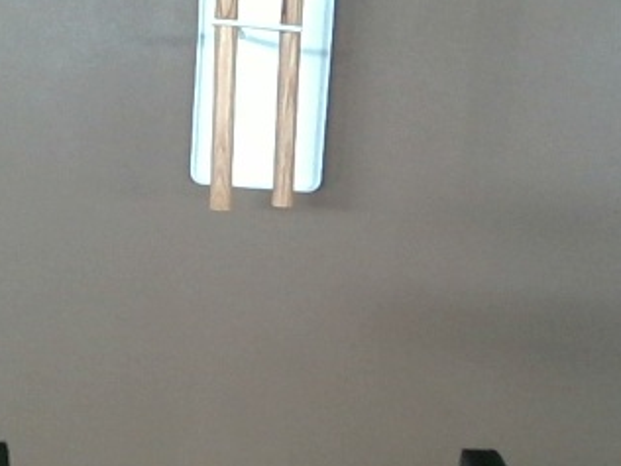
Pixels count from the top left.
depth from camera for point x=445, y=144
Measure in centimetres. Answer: 61.0
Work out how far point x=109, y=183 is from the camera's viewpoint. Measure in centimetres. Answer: 62.1
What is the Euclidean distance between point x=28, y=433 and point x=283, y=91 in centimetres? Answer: 38.5
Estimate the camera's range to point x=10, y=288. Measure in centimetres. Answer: 63.8
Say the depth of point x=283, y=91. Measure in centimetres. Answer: 50.9
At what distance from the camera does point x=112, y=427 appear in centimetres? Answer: 65.8
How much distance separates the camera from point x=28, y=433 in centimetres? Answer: 66.1
